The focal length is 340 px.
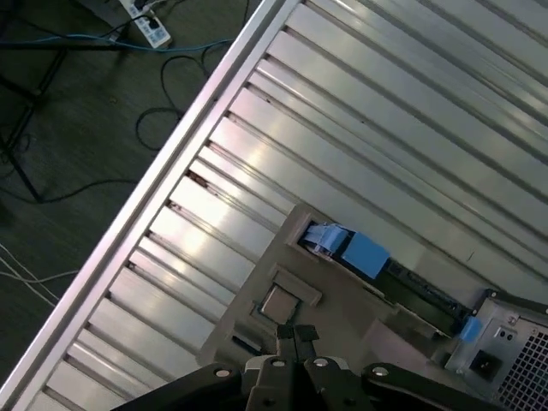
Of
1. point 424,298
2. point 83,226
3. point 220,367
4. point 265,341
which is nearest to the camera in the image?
point 220,367

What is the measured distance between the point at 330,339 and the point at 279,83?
0.291 meters

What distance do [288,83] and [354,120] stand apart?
0.087m

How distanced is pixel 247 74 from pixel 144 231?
0.210 metres

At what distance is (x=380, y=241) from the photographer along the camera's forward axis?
38.1cm

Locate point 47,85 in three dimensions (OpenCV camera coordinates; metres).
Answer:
(-0.795, -0.440, 1.189)

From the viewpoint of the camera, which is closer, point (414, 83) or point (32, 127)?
point (414, 83)

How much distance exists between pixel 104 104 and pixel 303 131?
3.583ft

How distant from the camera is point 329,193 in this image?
38.2cm

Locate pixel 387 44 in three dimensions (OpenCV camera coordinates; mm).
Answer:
(134, -191, 392)

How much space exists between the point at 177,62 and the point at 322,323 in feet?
3.816

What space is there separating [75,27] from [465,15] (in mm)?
1277

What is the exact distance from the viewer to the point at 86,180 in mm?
1205

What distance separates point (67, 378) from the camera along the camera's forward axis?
1.196ft

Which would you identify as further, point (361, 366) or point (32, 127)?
point (32, 127)

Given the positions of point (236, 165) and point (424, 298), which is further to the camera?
point (236, 165)

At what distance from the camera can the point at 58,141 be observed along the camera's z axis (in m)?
1.206

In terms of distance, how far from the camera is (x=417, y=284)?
22.5 centimetres

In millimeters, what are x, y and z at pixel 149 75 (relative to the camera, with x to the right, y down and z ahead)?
(-446, -486, 1229)

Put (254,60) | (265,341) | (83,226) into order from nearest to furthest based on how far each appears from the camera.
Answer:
(265,341)
(254,60)
(83,226)

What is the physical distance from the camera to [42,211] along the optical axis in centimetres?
119.5

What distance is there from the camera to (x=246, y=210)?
0.380m

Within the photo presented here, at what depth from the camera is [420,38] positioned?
1.293ft
